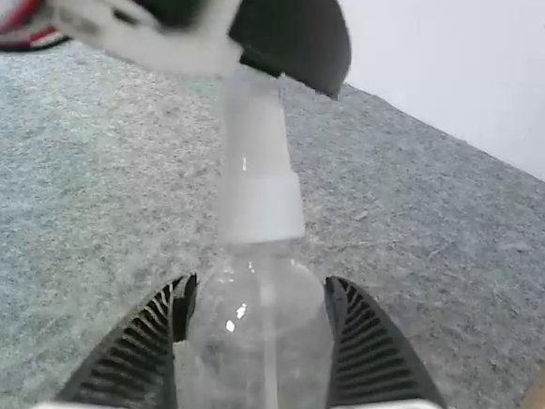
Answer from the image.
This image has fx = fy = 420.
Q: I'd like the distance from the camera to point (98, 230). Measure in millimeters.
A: About 282mm
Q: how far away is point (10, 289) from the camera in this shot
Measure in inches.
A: About 9.8in
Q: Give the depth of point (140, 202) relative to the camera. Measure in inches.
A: About 11.8in
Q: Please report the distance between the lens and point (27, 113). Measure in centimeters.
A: About 36.5cm
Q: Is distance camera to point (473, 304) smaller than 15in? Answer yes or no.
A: Yes
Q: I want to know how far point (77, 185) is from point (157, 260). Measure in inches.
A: About 3.7in
